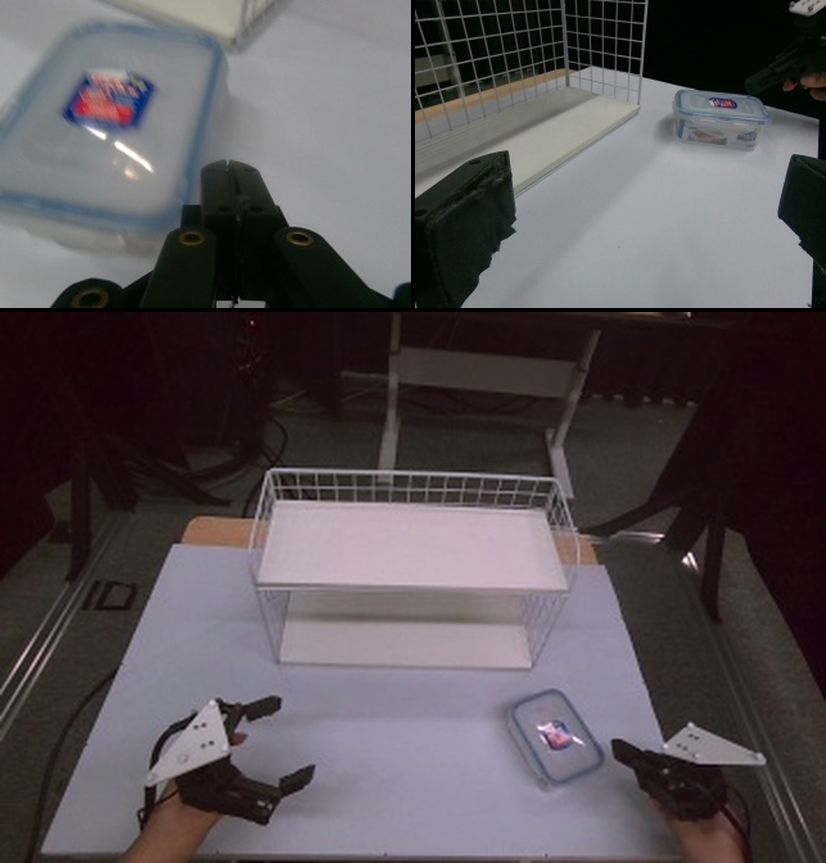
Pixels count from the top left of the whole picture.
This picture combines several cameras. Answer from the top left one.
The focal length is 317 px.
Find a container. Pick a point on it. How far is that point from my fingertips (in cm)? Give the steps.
Where the fingertips would meet: pixel (220, 192), depth ~ 11.2 cm
Container: pixel (99, 124), depth ~ 13.7 cm
Ahead = object depth - fingertip depth = 13.7 - 11.2 = 2.5 cm
Right of the fingertips ~ -5.1 cm
Down from the fingertips ~ -2.8 cm
Total distance = sqrt(ahead**2 + right**2 + down**2) = sqrt(2.5**2 + (-5.1)**2 + (-2.8)**2) = 6.3 cm
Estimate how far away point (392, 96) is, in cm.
22.6
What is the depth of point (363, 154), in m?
0.20
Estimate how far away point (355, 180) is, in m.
0.18
